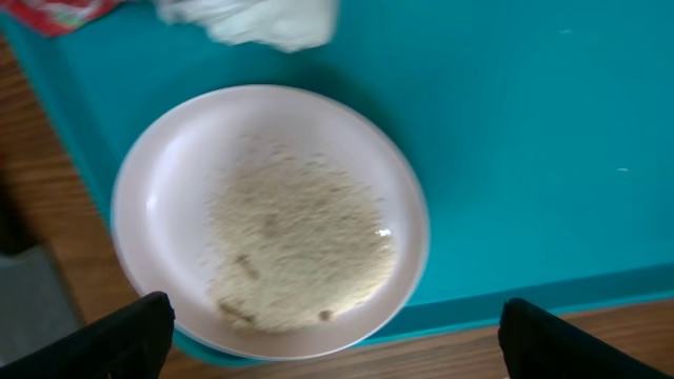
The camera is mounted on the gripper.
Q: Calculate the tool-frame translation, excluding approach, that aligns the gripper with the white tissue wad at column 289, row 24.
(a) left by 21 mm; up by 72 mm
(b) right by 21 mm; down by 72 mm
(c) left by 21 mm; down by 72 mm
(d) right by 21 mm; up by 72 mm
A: (a)
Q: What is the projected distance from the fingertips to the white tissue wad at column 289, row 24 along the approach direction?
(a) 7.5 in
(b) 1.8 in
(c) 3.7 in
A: (c)
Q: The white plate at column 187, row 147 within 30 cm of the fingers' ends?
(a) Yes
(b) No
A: (a)
